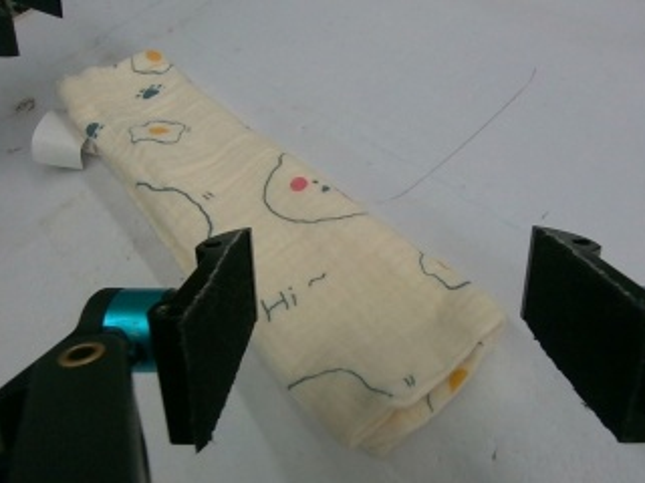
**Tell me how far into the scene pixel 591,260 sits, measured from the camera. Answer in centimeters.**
8.0 centimeters

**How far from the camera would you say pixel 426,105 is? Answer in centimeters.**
23.6 centimeters

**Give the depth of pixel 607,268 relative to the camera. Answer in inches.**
3.1 inches

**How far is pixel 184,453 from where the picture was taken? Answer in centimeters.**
16.1 centimeters

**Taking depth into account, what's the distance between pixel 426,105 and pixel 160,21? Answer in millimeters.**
272 millimeters

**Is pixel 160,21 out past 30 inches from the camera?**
no

